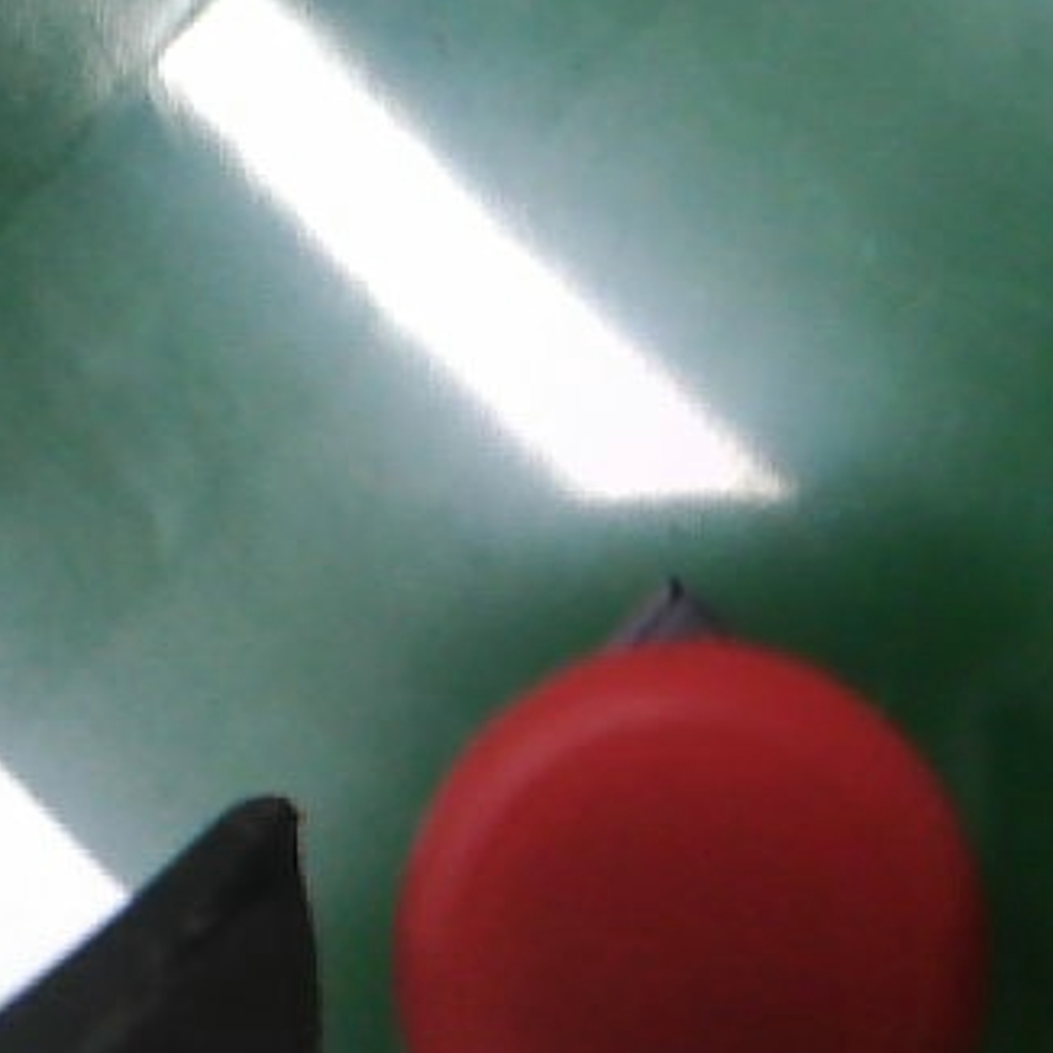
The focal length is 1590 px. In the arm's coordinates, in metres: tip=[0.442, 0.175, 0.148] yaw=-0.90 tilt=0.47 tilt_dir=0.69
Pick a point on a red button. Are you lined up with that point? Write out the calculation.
Red button: pixel (692, 925)
Spot straight below the gripper: (741, 912)
Gap right in the picture ~ -0.004 m
Gap up in the picture ~ 0.000 m
Picture right, in the arm's axes = (cos(yaw), sin(yaw)) = (cos(-0.90), sin(-0.90)) = (0.622, -0.783)
Picture up, in the arm's axes = (-sin(yaw), cos(yaw)) = (0.783, 0.622)
Move = gap right * picture right + gap up * picture up = -0.004 * (0.622, -0.783) + 0.000 * (0.783, 0.622) = (-0.002, 0.003) m
Target = tip + move = (0.442, 0.175) + (-0.002, 0.003) = (0.440, 0.178) m
Length of the move = sqrt((-0.002)**2 + 0.003**2) = 0.004 m
Lined up (within 0.02 m)? 0.004 < 0.02, so yes
